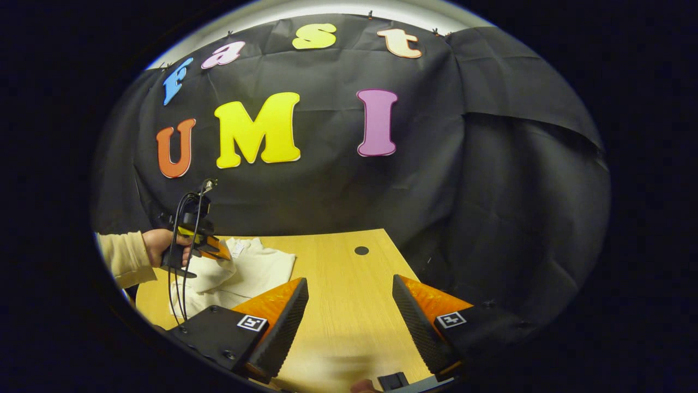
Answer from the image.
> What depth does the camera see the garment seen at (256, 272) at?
Estimated at 491 millimetres.
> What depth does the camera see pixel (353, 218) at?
Estimated at 810 millimetres.
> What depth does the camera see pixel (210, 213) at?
Estimated at 641 millimetres.
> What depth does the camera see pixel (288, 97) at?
Estimated at 537 millimetres.
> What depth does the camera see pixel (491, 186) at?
Estimated at 539 millimetres.
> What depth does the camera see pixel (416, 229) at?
Estimated at 864 millimetres.
